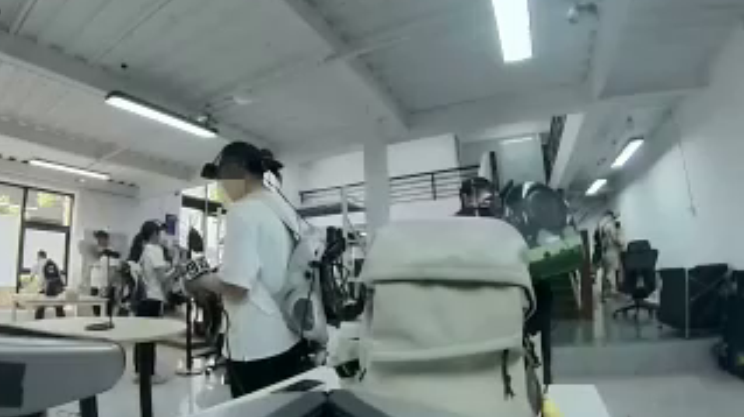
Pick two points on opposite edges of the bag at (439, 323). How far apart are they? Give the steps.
Actual size ≈ 24.9 cm
Edges: (365, 323), (523, 323)
Size in pixels = 523 − 365 = 158 px
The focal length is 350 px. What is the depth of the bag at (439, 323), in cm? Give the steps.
Distance = focal length × actual size / size in pixels = 350 × 24.9 / 158 = 55.2 cm
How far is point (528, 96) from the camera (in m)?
3.234
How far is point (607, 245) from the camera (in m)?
4.153
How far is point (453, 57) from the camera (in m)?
2.780
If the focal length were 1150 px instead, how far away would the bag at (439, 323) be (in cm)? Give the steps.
Distance = focal length × actual size / size in pixels = 1150 × 24.9 / 158 = 181.2 cm
